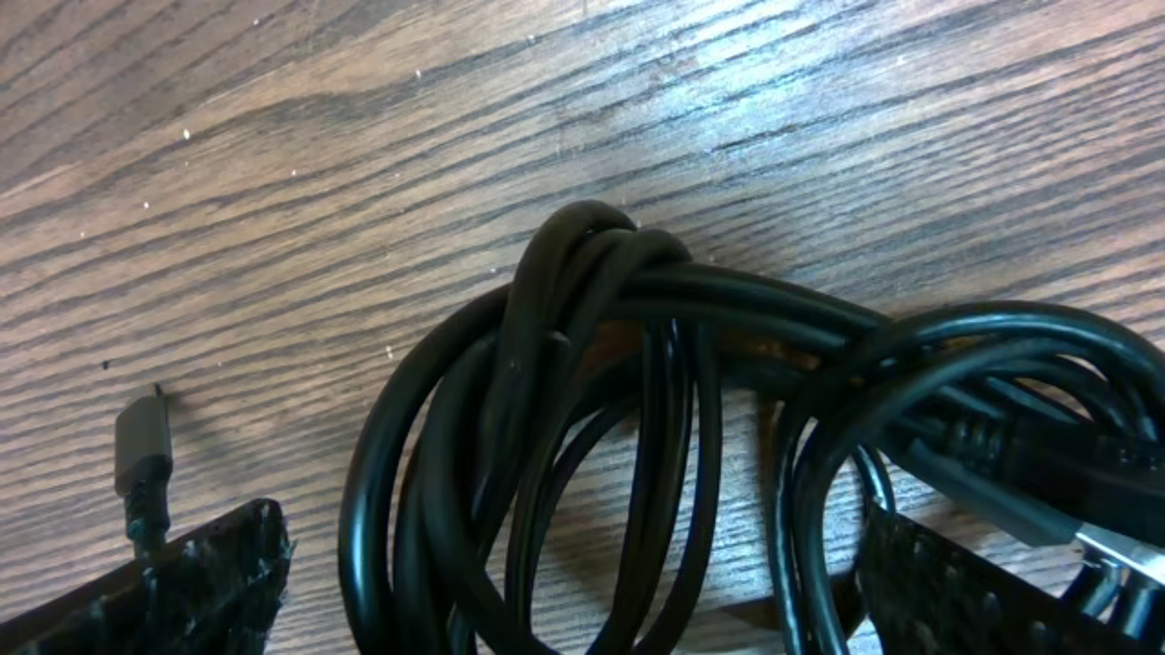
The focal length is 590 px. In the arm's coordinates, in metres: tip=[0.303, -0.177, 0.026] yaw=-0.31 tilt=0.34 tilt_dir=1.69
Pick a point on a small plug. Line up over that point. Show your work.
Small plug: pixel (142, 466)
Going straight down, the gripper lands at: (603, 461)
Error right in the picture ~ -0.097 m
Error up in the picture ~ -0.001 m
Picture right, in the arm's axes = (cos(yaw), sin(yaw)) = (cos(-0.31), sin(-0.31)) = (0.952, -0.305)
Picture up, in the arm's axes = (-sin(yaw), cos(yaw)) = (0.305, 0.952)
Move = error right * picture right + error up * picture up = -0.097 * (0.952, -0.305) + (-0.001) * (0.305, 0.952) = (-0.093, 0.029) m
New position = tip + move = (0.303, -0.177) + (-0.093, 0.029) = (0.210, -0.148) m
Length of the move = sqrt((-0.093)**2 + 0.029**2) = 0.097 m
Lined up to begin with (within 0.02 m)? 0.097 >= 0.02, so no
